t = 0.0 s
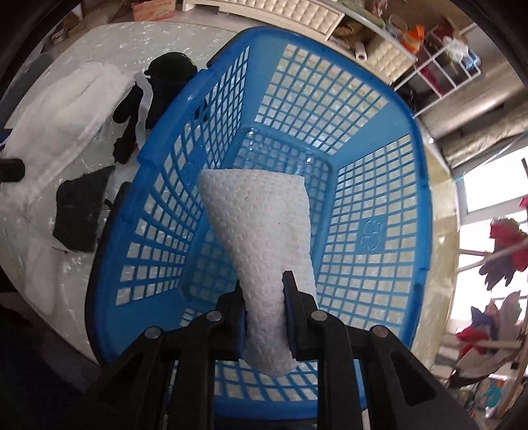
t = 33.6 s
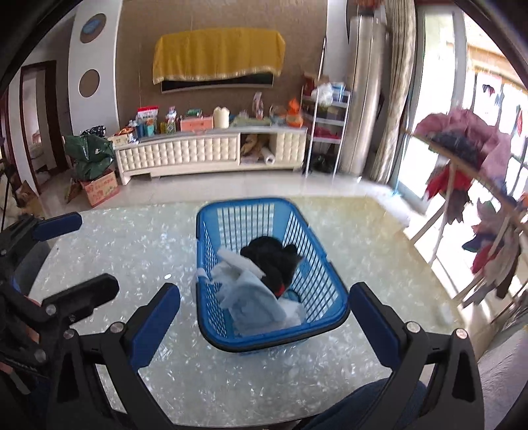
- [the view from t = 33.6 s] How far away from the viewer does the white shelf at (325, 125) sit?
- Estimated at 1.638 m.
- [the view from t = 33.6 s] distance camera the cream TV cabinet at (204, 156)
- 1.568 m, roughly.
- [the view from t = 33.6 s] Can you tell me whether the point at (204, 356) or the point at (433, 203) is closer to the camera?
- Closer: the point at (204, 356)
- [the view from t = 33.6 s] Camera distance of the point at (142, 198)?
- I'd say 1.361 m.
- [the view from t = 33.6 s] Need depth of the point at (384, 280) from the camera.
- About 0.397 m from the camera.
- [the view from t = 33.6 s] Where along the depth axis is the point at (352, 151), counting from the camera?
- Its depth is about 1.718 m.
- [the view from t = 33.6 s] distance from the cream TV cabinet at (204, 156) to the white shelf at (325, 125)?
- Approximately 1.107 m.
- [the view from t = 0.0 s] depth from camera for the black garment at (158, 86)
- It's about 0.151 m away.
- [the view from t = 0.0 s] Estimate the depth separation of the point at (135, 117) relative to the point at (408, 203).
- About 0.023 m further away.
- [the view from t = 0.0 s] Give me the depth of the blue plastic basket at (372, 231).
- It's about 0.162 m away.
